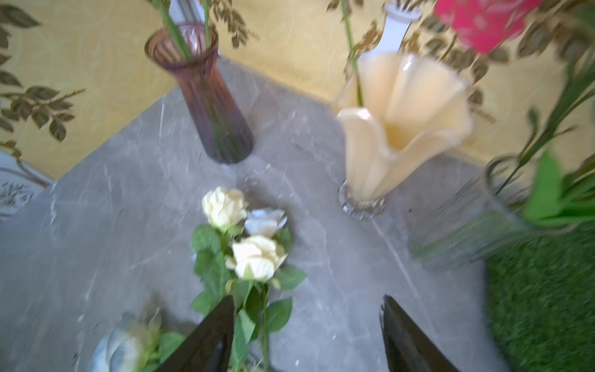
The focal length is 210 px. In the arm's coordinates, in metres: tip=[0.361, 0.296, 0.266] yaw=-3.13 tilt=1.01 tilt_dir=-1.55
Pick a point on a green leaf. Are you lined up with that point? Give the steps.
Green leaf: at (279, 309)
Going straight down, the gripper lands at: (308, 317)
Error right in the image ≈ -0.043 m
Error up in the image ≈ 0.010 m
Image right, in the arm's axes = (cos(yaw), sin(yaw)) = (cos(-3.13), sin(-3.13)) = (-1.000, -0.012)
Image up, in the arm's axes = (-sin(yaw), cos(yaw)) = (0.012, -1.000)
Move = error right × image right + error up × image up = -0.043 × (-1.000, -0.012) + 0.010 × (0.012, -1.000) = (0.043, -0.009) m
New position = tip + move = (0.361, 0.296) + (0.043, -0.009) = (0.404, 0.287) m
Length of the move = √(0.043² + (-0.009)²) = 0.044 m
Lined up (within 0.02 m)? 0.044 ≥ 0.02, so no
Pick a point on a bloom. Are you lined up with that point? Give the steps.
Bloom: at (265, 221)
Going straight down, the gripper lands at: (308, 317)
Error right in the image ≈ -0.066 m
Error up in the image ≈ 0.121 m
Image right, in the arm's axes = (cos(yaw), sin(yaw)) = (cos(-3.13), sin(-3.13)) = (-1.000, -0.012)
Image up, in the arm's axes = (-sin(yaw), cos(yaw)) = (0.012, -1.000)
Move = error right × image right + error up × image up = -0.066 × (-1.000, -0.012) + 0.121 × (0.012, -1.000) = (0.067, -0.120) m
New position = tip + move = (0.361, 0.296) + (0.067, -0.120) = (0.428, 0.176) m
Length of the move = √(0.067² + (-0.120)²) = 0.137 m
Lined up (within 0.02 m)? 0.137 ≥ 0.02, so no
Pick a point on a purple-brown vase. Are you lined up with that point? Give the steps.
Purple-brown vase: at (220, 121)
Going straight down, the gripper lands at: (308, 317)
Error right in the image ≈ -0.152 m
Error up in the image ≈ 0.274 m
Image right, in the arm's axes = (cos(yaw), sin(yaw)) = (cos(-3.13), sin(-3.13)) = (-1.000, -0.012)
Image up, in the arm's axes = (-sin(yaw), cos(yaw)) = (0.012, -1.000)
Move = error right × image right + error up × image up = -0.152 × (-1.000, -0.012) + 0.274 × (0.012, -1.000) = (0.155, -0.272) m
New position = tip + move = (0.361, 0.296) + (0.155, -0.272) = (0.516, 0.024) m
Length of the move = √(0.155² + (-0.272)²) = 0.313 m
Lined up (within 0.02 m)? 0.313 ≥ 0.02, so no
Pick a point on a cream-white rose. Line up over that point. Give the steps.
Cream-white rose: at (224, 203)
Going straight down, the gripper lands at: (308, 317)
Error right in the image ≈ -0.126 m
Error up in the image ≈ 0.137 m
Image right, in the arm's axes = (cos(yaw), sin(yaw)) = (cos(-3.13), sin(-3.13)) = (-1.000, -0.012)
Image up, in the arm's axes = (-sin(yaw), cos(yaw)) = (0.012, -1.000)
Move = error right × image right + error up × image up = -0.126 × (-1.000, -0.012) + 0.137 × (0.012, -1.000) = (0.128, -0.135) m
New position = tip + move = (0.361, 0.296) + (0.128, -0.135) = (0.489, 0.161) m
Length of the move = √(0.128² + (-0.135)²) = 0.186 m
Lined up before moving (within 0.02 m)? 0.186 ≥ 0.02, so no
